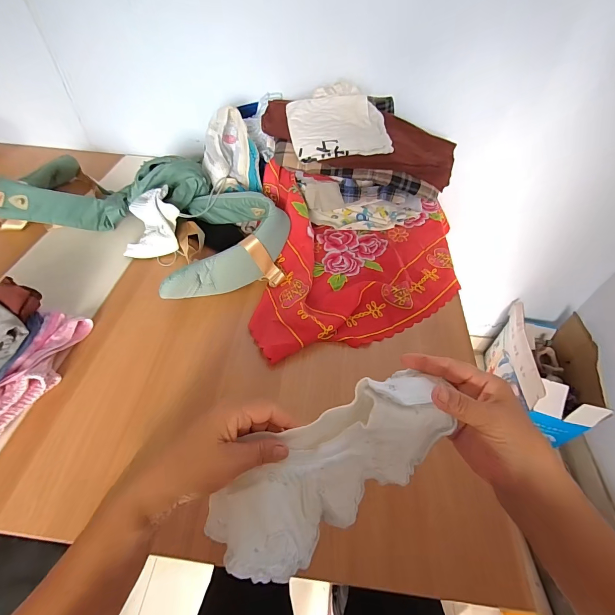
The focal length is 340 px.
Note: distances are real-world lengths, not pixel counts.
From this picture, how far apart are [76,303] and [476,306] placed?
4.234 feet

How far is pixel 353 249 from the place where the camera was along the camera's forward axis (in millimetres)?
665

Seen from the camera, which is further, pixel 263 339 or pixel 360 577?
pixel 263 339

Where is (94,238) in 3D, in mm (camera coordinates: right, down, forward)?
(-412, -134, 650)

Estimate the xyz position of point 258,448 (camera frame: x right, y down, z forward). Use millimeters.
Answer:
(-42, 121, 291)

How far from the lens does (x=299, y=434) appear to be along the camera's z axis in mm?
310

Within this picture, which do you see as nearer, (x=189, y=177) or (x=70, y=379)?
(x=70, y=379)

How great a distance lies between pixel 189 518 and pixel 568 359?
4.218 ft

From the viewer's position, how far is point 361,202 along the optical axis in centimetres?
67.8

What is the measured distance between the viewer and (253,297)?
0.568 meters

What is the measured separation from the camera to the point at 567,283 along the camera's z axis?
1103mm

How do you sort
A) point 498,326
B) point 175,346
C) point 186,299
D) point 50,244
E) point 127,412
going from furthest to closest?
1. point 498,326
2. point 50,244
3. point 186,299
4. point 175,346
5. point 127,412

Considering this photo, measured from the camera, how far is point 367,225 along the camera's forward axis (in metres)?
0.697

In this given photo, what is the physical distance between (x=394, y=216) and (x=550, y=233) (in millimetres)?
669

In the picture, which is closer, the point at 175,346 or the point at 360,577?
the point at 360,577

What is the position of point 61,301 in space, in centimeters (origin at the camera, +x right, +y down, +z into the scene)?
(-40.2, -1.0, 55.1)

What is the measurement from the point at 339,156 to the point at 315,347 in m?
0.360

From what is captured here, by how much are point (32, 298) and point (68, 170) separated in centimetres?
46.2

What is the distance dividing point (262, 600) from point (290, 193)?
688 mm

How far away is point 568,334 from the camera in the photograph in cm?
115.1

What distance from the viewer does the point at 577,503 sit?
0.251m

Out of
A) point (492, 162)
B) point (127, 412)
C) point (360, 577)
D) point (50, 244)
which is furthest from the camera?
point (492, 162)

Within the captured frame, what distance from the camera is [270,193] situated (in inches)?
25.51
